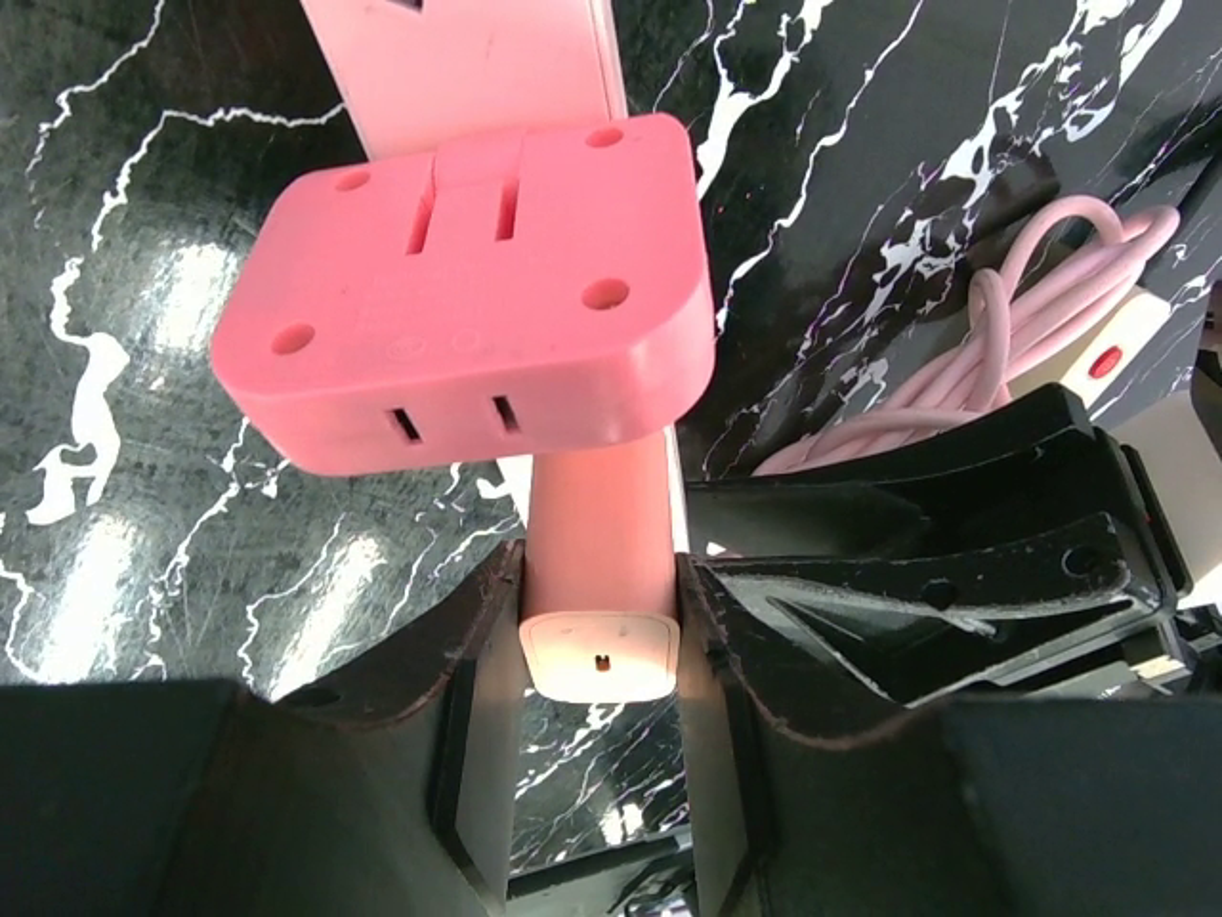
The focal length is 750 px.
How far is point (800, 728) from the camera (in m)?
0.062
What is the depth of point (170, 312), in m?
0.151
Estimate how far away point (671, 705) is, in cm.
41.4
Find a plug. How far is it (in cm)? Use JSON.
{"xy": [493, 295], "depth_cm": 9.3}
